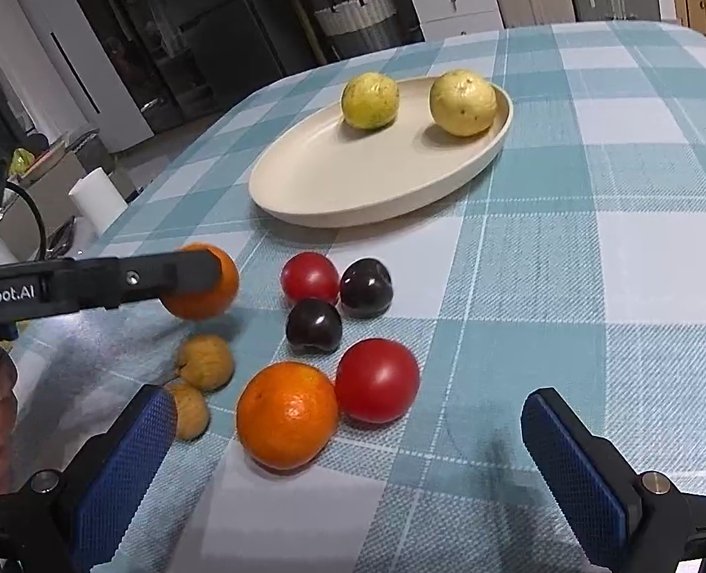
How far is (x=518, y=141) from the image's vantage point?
0.862ft

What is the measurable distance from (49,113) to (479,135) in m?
3.59

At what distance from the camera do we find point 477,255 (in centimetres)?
20.4

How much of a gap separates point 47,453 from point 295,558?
0.659 ft

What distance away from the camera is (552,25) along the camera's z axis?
0.43 m

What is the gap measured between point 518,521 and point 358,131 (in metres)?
0.32

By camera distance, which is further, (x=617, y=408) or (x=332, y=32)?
(x=332, y=32)

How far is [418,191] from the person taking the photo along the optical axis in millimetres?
213

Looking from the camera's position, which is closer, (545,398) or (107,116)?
(545,398)

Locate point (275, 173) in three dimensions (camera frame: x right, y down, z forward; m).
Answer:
(-0.062, -0.090, 0.326)

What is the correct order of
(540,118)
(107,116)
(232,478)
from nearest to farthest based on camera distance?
1. (232,478)
2. (540,118)
3. (107,116)

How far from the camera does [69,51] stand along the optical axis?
2256 millimetres

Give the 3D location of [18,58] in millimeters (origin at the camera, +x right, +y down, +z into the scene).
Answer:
(-2606, -1766, 2155)

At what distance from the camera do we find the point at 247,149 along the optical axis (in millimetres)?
442

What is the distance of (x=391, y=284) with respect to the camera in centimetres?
19.5

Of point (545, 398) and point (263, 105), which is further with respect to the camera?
point (263, 105)

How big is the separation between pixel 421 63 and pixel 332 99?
0.12 meters

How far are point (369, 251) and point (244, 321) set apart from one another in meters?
0.08

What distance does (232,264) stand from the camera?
0.19 m

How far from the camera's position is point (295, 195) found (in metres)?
0.31

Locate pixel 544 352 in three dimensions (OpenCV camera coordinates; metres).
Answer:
(0.075, 0.026, 0.153)

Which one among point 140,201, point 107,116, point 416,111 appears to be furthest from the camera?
point 107,116

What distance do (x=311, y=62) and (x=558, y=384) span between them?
2201mm
